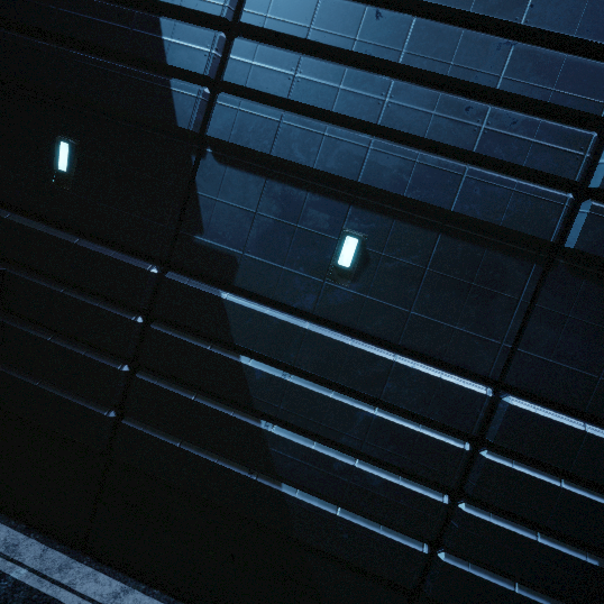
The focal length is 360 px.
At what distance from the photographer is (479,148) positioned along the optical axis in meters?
5.33

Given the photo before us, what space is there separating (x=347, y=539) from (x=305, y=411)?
2276mm

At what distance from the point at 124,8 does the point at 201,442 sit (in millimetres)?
7622

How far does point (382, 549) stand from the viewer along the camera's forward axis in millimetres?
6078

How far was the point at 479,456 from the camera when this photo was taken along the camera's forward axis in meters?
5.76

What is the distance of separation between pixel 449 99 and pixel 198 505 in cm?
815

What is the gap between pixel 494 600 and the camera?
5.85 meters

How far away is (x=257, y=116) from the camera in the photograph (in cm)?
582

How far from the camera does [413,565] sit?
6015 millimetres

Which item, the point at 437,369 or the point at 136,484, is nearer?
the point at 437,369

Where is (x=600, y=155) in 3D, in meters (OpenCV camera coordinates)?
(4.40, -2.17, 5.19)

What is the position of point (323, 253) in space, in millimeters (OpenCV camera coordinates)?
(370, -832, 6042)

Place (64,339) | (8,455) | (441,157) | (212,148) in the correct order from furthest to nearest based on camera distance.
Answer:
(8,455)
(64,339)
(212,148)
(441,157)

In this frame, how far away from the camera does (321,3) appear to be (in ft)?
18.1

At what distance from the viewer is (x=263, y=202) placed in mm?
6138

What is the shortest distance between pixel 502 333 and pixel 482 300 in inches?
24.4

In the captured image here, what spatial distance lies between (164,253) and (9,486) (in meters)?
5.83

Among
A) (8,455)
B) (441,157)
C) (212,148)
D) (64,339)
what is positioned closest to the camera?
(441,157)

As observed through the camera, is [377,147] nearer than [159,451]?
Yes

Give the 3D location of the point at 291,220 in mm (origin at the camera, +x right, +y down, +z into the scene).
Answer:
(-181, -1394, 6085)

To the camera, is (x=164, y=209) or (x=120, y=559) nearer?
(x=164, y=209)

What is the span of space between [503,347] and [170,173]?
20.9 feet

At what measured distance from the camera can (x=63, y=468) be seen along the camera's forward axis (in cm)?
721
